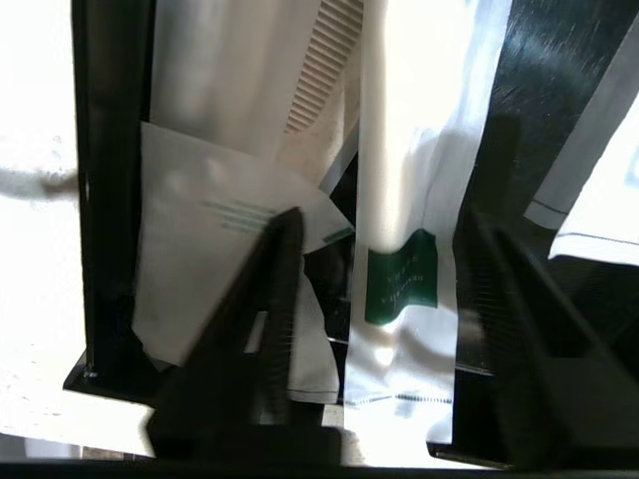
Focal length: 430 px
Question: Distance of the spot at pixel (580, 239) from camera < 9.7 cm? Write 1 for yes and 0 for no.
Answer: 0

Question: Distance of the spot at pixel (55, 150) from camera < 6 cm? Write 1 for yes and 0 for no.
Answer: 0

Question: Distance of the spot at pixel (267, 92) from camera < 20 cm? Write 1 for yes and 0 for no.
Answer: 1

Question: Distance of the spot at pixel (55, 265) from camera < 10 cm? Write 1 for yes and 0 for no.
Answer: 0

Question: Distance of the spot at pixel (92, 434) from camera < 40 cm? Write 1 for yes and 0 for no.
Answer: 1

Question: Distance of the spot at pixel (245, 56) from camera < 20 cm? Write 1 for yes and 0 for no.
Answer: 1

